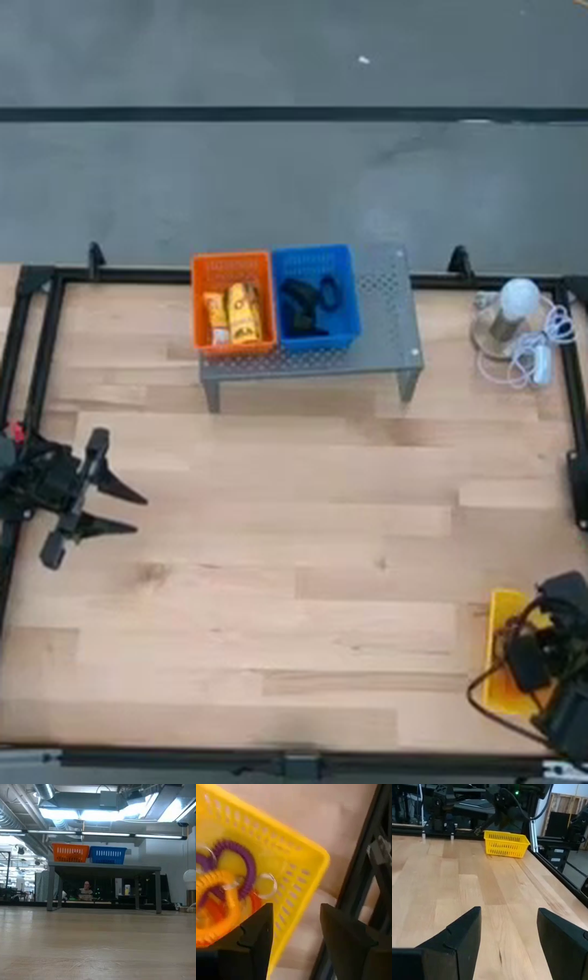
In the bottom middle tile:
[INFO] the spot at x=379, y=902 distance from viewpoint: 0.221 m.
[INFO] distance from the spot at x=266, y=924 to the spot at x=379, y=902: 0.184 m.
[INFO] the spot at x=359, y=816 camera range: 0.194 m.
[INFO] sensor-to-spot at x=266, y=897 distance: 0.175 m.
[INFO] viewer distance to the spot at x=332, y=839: 0.191 m.
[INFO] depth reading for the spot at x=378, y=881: 0.159 m.
